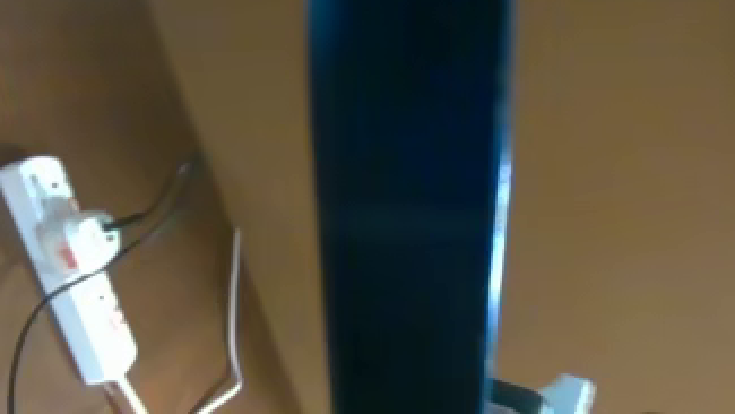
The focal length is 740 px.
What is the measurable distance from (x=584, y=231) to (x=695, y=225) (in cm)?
13.9

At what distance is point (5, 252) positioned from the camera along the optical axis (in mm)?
630

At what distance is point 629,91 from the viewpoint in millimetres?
891

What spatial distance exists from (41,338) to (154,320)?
6.97 inches

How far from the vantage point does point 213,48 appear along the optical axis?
101.3 centimetres

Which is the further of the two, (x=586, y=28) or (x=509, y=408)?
(x=586, y=28)

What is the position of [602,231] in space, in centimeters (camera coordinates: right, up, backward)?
(30.6, -3.2, -93.0)

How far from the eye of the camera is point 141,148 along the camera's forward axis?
2.917 ft

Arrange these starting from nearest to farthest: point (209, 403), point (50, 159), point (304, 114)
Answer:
point (50, 159), point (209, 403), point (304, 114)

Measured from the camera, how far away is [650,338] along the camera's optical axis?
947mm

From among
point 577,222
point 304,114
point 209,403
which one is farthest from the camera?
point 304,114

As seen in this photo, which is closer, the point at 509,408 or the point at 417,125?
the point at 417,125

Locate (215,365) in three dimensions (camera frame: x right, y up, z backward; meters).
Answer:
(-0.183, -0.195, -0.911)

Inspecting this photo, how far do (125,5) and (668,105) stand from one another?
0.682m

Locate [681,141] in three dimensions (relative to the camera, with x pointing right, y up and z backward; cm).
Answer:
(39.2, 8.2, -88.9)

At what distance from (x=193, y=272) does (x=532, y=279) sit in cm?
43.5

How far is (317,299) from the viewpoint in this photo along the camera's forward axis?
1.071 meters

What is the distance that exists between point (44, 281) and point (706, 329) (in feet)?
2.559

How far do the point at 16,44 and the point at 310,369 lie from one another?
59.8cm

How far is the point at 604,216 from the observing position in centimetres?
92.6

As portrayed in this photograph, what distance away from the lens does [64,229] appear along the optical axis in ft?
2.077

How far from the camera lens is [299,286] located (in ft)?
3.506

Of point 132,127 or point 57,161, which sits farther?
point 132,127
